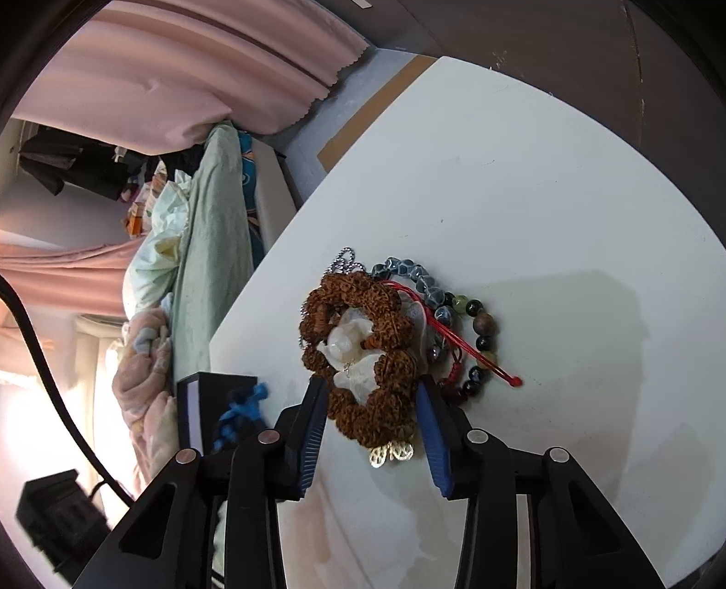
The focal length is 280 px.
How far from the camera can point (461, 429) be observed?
7.8 cm

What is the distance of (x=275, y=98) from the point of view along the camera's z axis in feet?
3.749

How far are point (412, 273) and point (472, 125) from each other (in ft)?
0.326

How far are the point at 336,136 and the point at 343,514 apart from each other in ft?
4.222

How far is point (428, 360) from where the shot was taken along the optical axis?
12.6cm

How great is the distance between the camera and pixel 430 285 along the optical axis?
133 millimetres

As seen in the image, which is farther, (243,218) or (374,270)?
(243,218)

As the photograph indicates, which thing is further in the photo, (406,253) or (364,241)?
(364,241)

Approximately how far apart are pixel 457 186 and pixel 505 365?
0.095 metres

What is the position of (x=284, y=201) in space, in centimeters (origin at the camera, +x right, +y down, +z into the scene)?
(-27.4, -32.7, 93.1)

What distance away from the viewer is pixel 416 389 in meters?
0.111

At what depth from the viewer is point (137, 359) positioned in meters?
0.462

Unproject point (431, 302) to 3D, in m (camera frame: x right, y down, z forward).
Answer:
(0.031, 0.003, 0.127)

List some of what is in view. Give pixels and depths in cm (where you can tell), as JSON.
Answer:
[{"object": "white carved pendant", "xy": [350, 355], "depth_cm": 13.6}, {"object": "silver ball chain", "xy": [344, 263]}, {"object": "red cord", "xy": [457, 341]}, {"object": "small gold filigree charm", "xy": [391, 454], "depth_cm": 12.7}, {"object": "brown seed-bead bracelet", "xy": [364, 414]}]

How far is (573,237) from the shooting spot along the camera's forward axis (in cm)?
9.3

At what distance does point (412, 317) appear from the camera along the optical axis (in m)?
0.126

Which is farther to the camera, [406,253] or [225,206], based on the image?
[225,206]

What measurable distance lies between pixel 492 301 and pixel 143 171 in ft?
7.918
